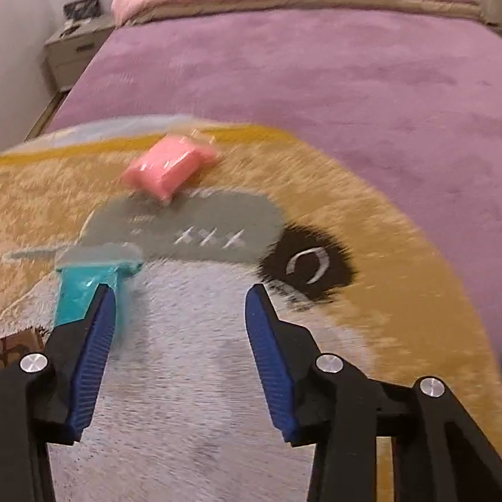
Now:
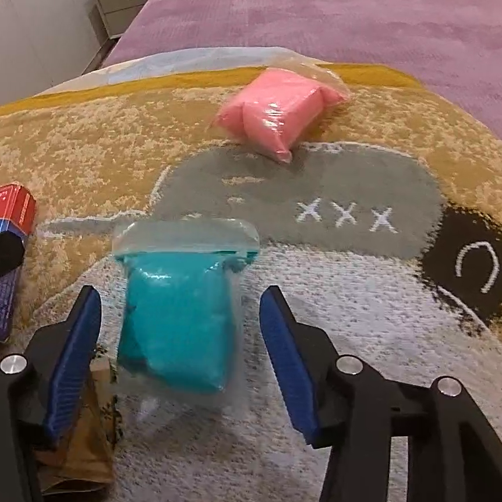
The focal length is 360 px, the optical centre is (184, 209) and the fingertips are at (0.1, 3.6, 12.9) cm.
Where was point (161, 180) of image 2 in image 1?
[87, 220]
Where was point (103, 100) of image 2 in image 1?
[49, 162]
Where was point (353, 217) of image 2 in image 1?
[214, 238]
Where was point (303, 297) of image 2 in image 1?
[174, 291]
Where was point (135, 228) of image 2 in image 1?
[68, 253]
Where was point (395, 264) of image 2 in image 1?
[241, 267]
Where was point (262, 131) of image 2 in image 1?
[153, 185]
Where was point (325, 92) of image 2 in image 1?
[198, 153]
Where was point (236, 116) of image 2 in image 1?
[137, 174]
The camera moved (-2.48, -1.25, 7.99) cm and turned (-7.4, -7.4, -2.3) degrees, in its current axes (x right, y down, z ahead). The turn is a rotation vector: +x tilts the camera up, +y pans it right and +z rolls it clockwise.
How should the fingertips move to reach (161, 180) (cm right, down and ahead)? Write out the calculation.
Same point in image 1: (87, 220)
Lens distortion: too large to triangulate
Depth by eye ≈ 18.3 cm
Right of the camera = (x - centre x) · depth / focal length = (161 - 184) · 18.3 / 360 = -1.2 cm
Down from the camera = (y - centre y) · depth / focal length = (180 - 209) · 18.3 / 360 = -1.5 cm
From the fingertips = (right, down, depth) - fingertips = (-1.2, -1.5, 18.3) - (0.1, 3.6, 12.9) = (-1.3, -5.1, 5.4) cm
Between the fingers? no
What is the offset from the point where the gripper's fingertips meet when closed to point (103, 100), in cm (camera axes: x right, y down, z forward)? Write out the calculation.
Same point in image 1: (49, 162)
Lens distortion: too large to triangulate
Depth by eye ≈ 24.4 cm
Right of the camera ≈ -5.7 cm
Down from the camera ≈ -7.8 cm
From the fingertips = (right, down, depth) - fingertips = (-5.7, -7.8, 24.4) - (0.1, 3.6, 12.9) = (-5.8, -11.4, 11.5) cm
Between the fingers? no
